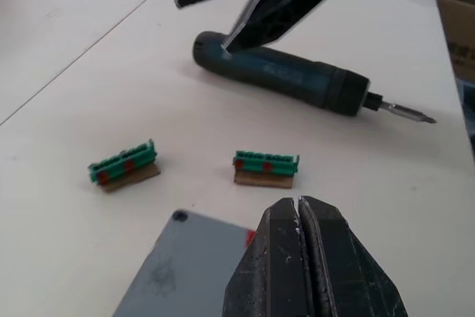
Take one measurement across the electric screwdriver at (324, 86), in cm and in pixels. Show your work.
Physical size ≈ 23.5 cm
Edge pixels: (194, 47), (433, 119)
Size in pixels = sqrt((433 - 194)^2 + (119 - 47)^2) = 250 px
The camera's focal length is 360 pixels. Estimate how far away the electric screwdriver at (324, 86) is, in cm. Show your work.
Distance from the camera = focal length * physical size / size in pixels = 360 * 23.5 / 250 = 33.8 cm
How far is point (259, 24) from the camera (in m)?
0.206
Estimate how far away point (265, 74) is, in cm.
32.3
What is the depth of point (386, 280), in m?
0.066
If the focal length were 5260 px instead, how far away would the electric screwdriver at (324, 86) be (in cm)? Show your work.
Distance from the camera = focal length * physical size / size in pixels = 5260 * 23.5 / 250 = 494.4 cm
